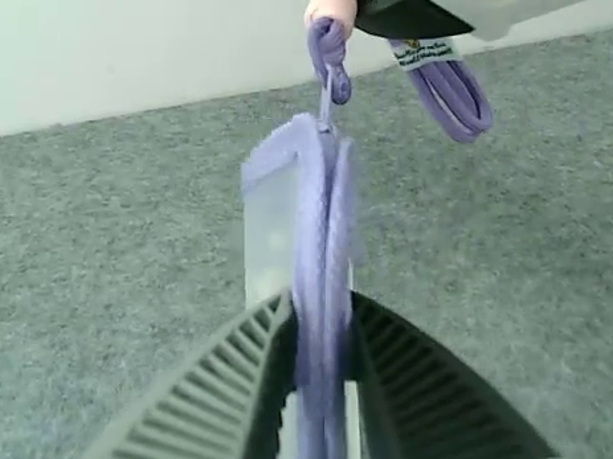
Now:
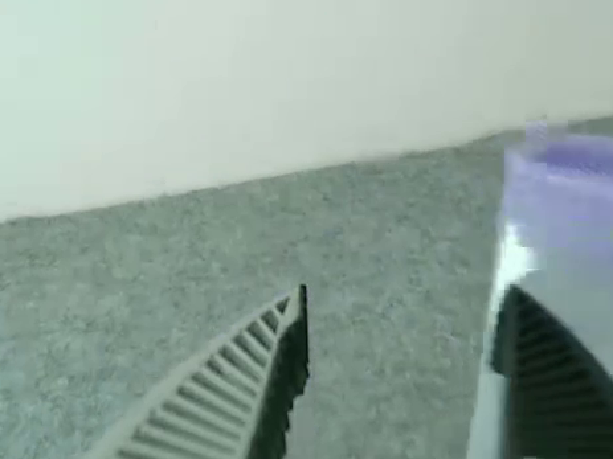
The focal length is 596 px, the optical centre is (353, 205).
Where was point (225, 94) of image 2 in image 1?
[118, 19]
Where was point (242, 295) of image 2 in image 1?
[145, 231]
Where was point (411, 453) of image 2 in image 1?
hidden
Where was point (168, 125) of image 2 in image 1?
[56, 51]
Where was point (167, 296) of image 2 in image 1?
[65, 233]
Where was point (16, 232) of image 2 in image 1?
out of view
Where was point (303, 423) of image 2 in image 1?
hidden
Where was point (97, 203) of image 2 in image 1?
out of view
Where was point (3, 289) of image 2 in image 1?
out of view
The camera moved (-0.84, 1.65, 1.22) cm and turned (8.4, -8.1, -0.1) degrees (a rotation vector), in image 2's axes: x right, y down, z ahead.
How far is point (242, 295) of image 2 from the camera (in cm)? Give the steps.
Same point in image 1: (145, 231)
Lens distortion: small
With the camera's turn undone = (145, 231) rotated by (-8.4, 8.1, 0.1) degrees = (233, 317)
Shift in y = 317 - 295 = 22 px
Pixels from centre = 317 - 205 = 112 px
Depth = (focal length · move down - pixels from centre · move ahead) / shift = (596 · 1.65 - 112 · 1.22) / 22 = (983.4 - 136.64) / 22 = 846.76 / 22 = 38.5 cm
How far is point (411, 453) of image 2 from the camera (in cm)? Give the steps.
Same point in image 1: hidden, so can't triangulate
Estimated depth ≈ 30.0 cm
